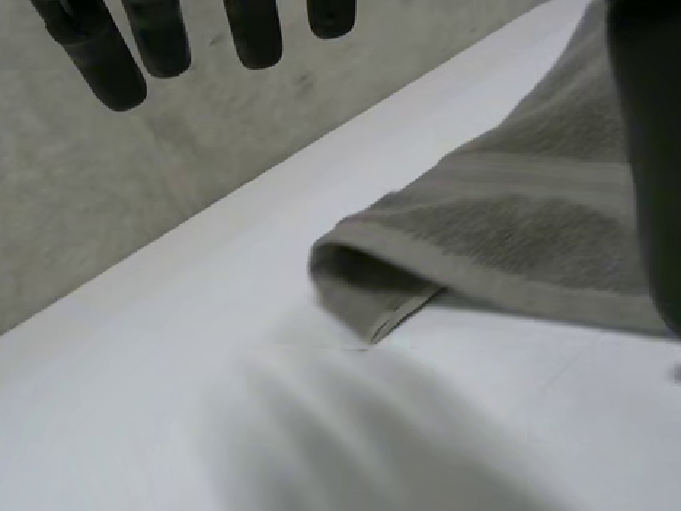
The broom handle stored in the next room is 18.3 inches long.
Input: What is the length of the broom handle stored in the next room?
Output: The broom handle is 18.3 inches long.
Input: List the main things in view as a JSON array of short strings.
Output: ["grey towel", "white table", "grey floor", "black gripper fingers"]
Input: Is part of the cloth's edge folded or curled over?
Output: Yes, at one corner.
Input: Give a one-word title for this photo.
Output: Towel
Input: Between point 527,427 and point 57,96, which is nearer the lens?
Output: Point 527,427.
